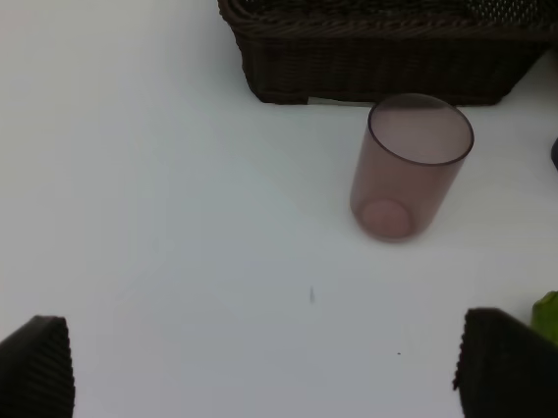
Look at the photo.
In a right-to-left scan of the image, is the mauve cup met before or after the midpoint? before
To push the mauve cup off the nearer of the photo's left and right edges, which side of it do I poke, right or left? left
